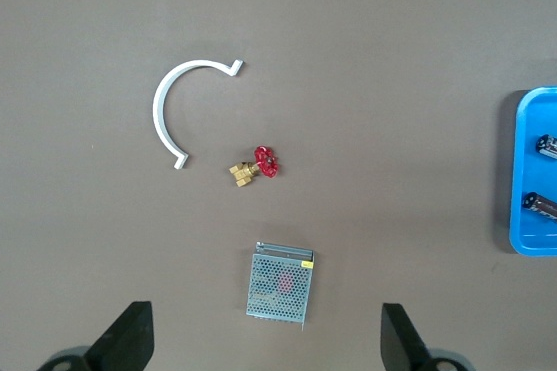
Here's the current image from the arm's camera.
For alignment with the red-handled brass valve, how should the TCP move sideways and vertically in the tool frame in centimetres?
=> left: 3.1 cm, up: 4.5 cm
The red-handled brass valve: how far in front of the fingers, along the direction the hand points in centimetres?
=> approximately 43.3 cm
